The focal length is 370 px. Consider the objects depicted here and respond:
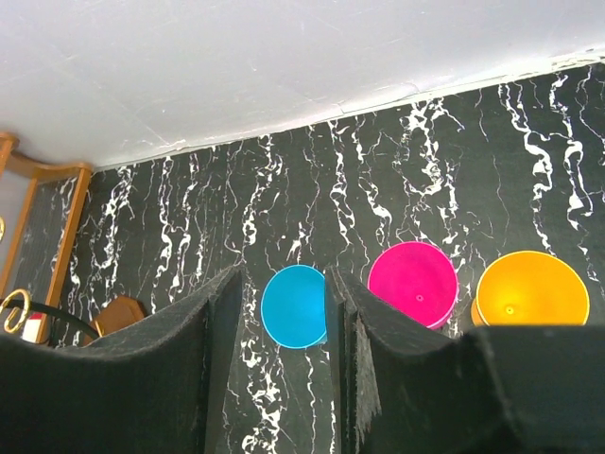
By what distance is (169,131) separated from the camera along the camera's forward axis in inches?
27.41

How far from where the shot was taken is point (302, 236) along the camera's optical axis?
0.58 meters

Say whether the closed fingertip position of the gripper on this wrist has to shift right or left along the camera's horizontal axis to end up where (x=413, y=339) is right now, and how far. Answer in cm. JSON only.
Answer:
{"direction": "right", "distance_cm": 3.0}

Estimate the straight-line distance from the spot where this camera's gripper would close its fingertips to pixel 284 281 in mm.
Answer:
264

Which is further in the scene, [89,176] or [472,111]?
[89,176]

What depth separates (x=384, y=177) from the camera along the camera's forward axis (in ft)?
1.86

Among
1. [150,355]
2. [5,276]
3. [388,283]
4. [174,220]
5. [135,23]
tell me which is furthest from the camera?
[5,276]

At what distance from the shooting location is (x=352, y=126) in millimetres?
611

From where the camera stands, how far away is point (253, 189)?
0.64 meters

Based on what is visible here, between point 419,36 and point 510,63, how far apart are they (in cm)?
15.4

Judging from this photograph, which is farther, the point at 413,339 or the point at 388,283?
the point at 388,283

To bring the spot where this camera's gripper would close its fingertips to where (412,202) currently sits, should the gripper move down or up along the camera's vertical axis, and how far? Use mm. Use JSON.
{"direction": "up", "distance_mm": 57}

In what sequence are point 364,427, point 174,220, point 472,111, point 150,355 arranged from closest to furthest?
point 150,355 → point 364,427 → point 472,111 → point 174,220

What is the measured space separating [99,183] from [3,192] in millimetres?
201

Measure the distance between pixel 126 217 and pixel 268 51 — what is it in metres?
0.43

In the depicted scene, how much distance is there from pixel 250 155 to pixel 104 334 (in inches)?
16.06

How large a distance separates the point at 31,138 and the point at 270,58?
0.52 metres

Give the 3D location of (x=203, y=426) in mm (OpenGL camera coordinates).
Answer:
(-26, -50, -95)

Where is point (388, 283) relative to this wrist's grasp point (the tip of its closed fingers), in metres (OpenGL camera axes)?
(0.094, -0.036, -0.224)

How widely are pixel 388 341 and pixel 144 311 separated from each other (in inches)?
25.99

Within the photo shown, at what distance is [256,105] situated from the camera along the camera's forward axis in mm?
625

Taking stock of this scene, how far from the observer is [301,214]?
0.60 metres

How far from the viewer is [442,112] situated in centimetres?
56.3

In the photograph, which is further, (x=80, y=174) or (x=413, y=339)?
(x=80, y=174)

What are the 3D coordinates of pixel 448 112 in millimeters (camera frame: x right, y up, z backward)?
(220, 179, -560)

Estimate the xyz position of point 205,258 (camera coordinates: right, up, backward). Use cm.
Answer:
(-16.7, -4.8, -63.6)

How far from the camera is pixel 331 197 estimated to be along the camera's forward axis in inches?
23.12
